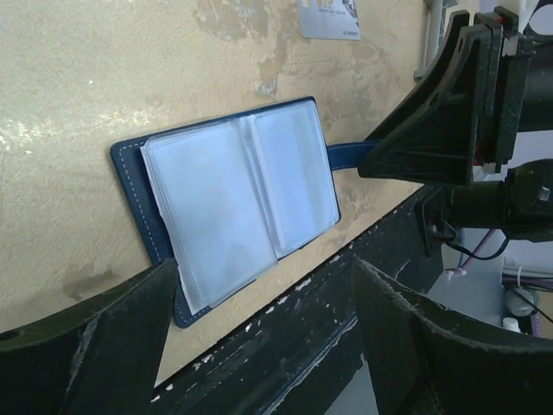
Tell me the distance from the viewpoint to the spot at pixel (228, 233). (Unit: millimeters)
197 millimeters
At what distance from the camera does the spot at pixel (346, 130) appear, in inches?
12 inches
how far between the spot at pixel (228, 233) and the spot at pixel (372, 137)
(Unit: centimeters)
16 centimeters
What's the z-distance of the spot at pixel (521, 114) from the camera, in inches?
8 inches
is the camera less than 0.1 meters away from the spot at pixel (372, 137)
nope
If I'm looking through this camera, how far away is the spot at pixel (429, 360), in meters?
0.07 meters
